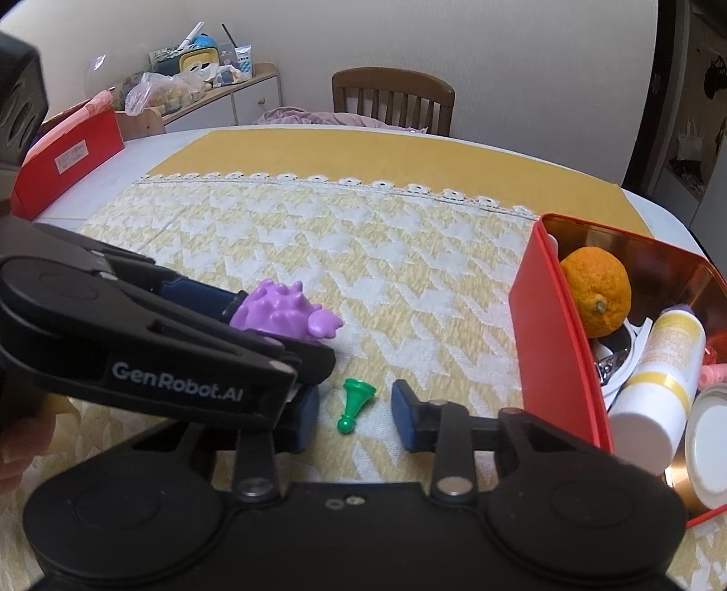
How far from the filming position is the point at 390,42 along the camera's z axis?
826mm

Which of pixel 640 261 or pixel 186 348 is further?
pixel 640 261

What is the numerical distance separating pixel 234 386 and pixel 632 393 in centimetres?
16.1

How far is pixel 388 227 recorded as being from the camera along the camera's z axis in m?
0.272

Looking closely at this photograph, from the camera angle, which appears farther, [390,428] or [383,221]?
[383,221]

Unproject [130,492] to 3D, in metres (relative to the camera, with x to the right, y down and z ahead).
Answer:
(-0.042, 0.034, 0.046)

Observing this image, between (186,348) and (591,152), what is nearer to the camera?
(186,348)

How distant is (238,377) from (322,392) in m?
0.097

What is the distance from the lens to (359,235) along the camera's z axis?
10.48 inches

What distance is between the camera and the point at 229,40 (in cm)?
83.3

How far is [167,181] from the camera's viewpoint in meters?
0.370

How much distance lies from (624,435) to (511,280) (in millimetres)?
143

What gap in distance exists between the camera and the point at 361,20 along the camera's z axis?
2.568ft

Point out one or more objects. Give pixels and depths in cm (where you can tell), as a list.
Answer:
- small green pawn (356,402): 16.1 cm
- white bottle (659,378)
- toy (281,309): 15.4 cm

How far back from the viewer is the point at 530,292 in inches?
6.86

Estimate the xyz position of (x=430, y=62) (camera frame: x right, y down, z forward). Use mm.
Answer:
(233, -789, 843)

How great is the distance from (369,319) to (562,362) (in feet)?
0.381

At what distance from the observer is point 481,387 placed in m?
0.172
